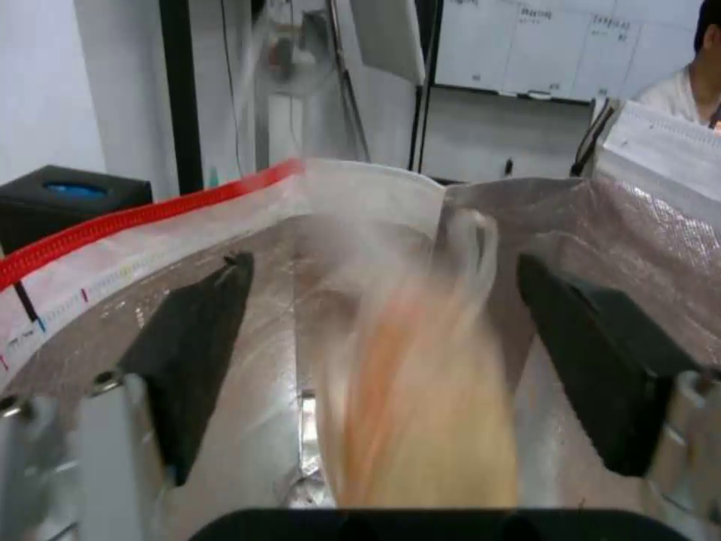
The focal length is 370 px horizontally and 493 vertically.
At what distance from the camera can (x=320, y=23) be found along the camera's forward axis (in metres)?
2.269

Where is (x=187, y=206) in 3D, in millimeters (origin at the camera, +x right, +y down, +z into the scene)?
(-95, -27, 198)

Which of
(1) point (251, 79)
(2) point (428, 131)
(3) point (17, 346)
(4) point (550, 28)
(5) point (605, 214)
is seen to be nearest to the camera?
(3) point (17, 346)

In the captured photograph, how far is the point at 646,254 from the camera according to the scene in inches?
8.07

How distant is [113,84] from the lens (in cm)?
68.3

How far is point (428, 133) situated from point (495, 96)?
0.498m

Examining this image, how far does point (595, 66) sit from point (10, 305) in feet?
9.449

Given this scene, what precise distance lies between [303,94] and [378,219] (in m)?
1.619

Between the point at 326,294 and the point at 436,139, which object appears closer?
the point at 326,294

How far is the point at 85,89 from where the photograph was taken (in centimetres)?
63.1

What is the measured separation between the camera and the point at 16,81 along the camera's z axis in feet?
2.077

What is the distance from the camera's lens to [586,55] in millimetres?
2280

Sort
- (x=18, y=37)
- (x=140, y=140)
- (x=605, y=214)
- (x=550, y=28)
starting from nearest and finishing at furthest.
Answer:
(x=605, y=214)
(x=18, y=37)
(x=140, y=140)
(x=550, y=28)

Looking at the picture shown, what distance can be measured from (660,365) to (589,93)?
9.270ft

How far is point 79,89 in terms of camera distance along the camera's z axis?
630 millimetres

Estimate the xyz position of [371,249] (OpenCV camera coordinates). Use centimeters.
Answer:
(0.7, -1.1, 25.8)

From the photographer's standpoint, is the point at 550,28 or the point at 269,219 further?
the point at 550,28

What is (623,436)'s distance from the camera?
0.084m

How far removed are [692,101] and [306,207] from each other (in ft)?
6.043

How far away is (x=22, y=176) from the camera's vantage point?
697mm

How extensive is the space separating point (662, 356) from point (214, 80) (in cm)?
116.6

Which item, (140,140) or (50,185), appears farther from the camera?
(140,140)

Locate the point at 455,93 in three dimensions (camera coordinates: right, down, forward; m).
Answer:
(0.667, -0.950, 2.584)
